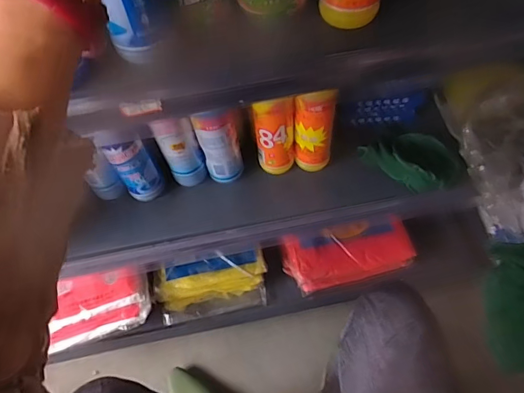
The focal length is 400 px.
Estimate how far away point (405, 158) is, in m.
0.607
